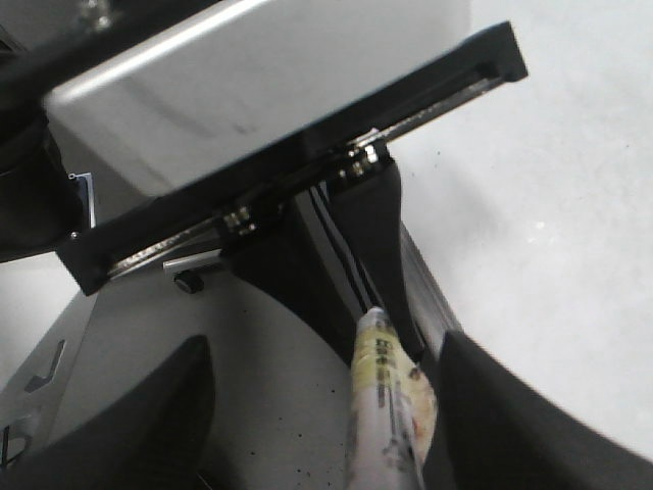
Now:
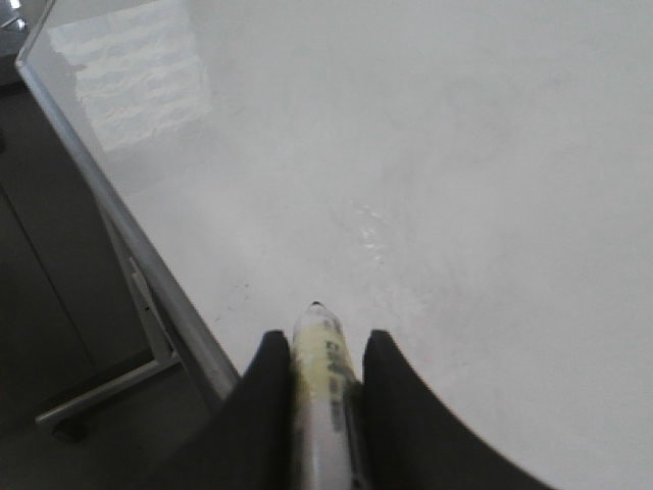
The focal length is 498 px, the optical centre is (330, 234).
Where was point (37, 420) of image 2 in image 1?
[164, 265]
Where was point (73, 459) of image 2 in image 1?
[188, 306]
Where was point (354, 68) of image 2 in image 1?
out of view
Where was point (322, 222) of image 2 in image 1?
[547, 93]
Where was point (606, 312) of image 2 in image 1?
out of view
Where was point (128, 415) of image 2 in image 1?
[238, 281]
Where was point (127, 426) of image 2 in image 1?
[236, 290]
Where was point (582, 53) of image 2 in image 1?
out of view
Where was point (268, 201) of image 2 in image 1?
hidden
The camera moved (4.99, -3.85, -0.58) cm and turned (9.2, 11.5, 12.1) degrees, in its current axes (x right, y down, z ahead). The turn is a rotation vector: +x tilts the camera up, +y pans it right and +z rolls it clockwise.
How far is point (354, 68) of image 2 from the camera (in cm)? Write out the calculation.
In image 1: out of view, so can't triangulate
Estimated depth ≈ 31.1 cm
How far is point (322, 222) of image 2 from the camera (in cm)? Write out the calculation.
In image 1: (547, 93)
Lens distortion: small
With the camera's turn undone = (547, 93) rotated by (-9.2, -11.5, -12.1) degrees = (409, 153)
Shift in x = 409 - 322 = 87 px
Pixels from centre = 409 - 330 = 79 px
Depth = (focal length · move right - pixels from centre · move ahead) / shift = (498 · 4.99 - 79 · (-0.58)) / 87 = (2485.02 - (-45.82)) / 87 = 2530.84 / 87 = 29.1 cm
